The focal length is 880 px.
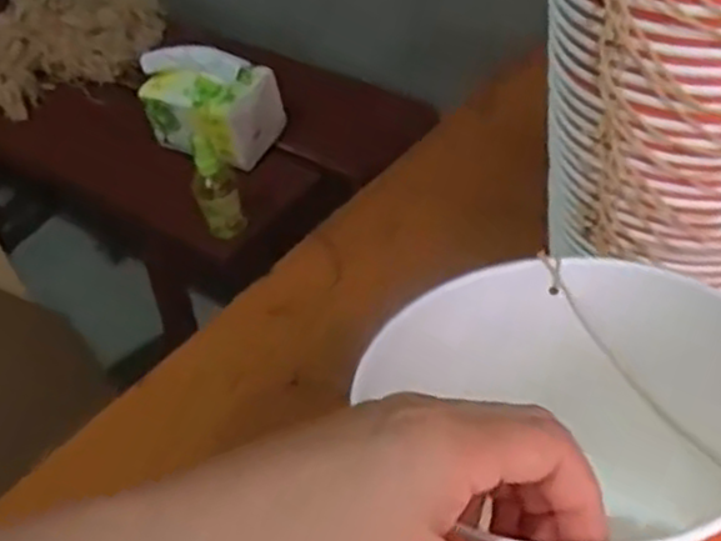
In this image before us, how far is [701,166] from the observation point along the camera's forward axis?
410 mm

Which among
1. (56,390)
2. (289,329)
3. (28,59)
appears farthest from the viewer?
(28,59)

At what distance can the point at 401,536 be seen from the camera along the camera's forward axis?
23.8 centimetres

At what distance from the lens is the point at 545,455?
10.15 inches

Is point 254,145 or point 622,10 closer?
point 622,10

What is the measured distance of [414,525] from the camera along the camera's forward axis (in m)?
0.239

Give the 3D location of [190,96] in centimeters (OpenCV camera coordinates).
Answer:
(-18.6, -19.3, 99.4)

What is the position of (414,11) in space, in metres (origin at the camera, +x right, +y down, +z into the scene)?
(0.071, -0.334, 1.133)

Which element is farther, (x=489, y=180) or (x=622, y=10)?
(x=489, y=180)

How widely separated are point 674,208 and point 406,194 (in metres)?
0.224

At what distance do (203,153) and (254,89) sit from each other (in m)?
0.135

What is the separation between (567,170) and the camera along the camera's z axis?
0.479 m

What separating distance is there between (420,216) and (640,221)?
19.5cm

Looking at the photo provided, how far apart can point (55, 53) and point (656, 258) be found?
37.22 inches

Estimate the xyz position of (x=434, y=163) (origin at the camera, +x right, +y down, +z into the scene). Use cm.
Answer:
(5.3, -7.7, 62.5)

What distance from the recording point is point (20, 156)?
126.2cm

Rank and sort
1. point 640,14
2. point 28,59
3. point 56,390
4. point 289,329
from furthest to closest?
point 28,59
point 56,390
point 289,329
point 640,14

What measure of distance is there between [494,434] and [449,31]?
0.990 m

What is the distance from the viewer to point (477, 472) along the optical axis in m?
0.245

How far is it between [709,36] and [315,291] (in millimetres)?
306

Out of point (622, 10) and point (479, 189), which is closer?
point (622, 10)

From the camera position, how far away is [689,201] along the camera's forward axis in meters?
0.424

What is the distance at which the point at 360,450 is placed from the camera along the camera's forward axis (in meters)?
0.240
